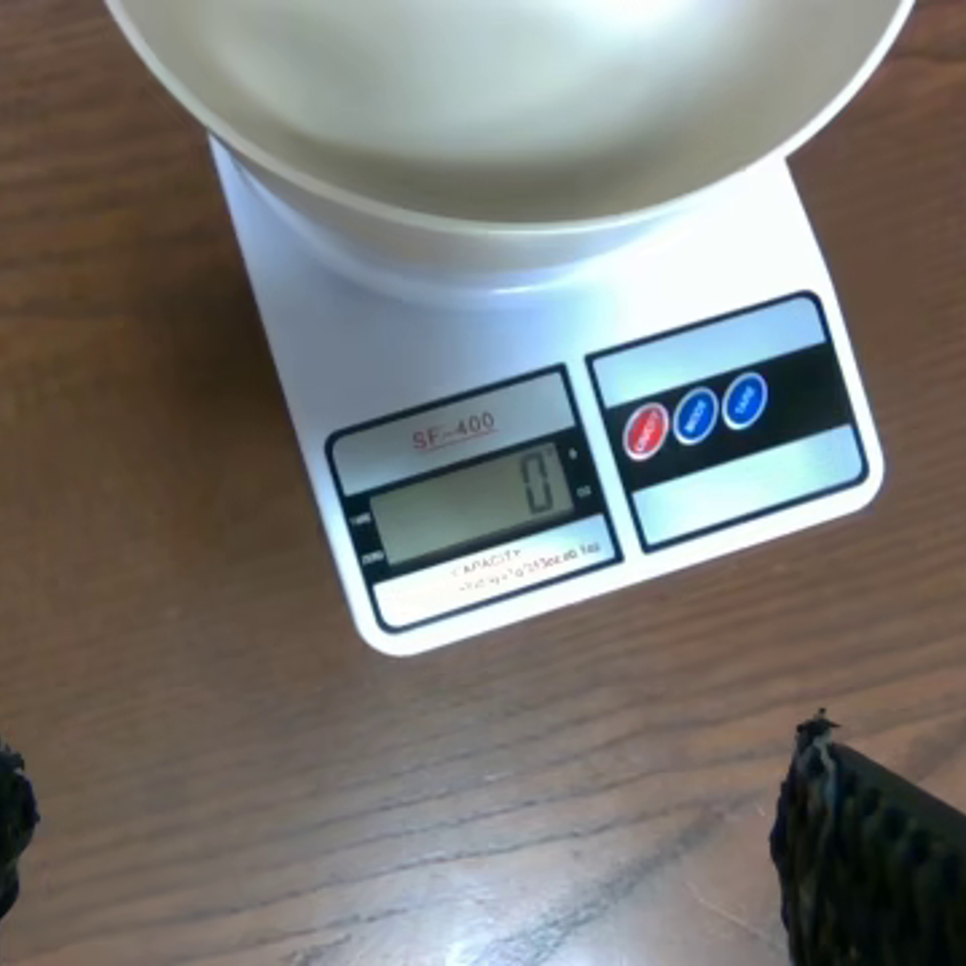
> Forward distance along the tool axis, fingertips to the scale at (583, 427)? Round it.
Approximately 15 centimeters.
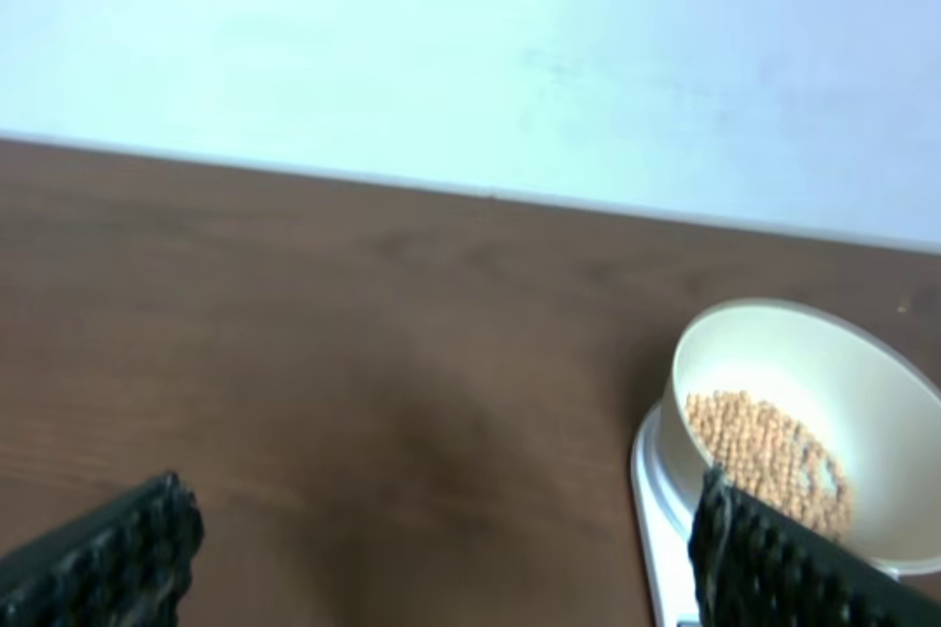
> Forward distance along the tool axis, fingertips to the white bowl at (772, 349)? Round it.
Approximately 26 centimeters.
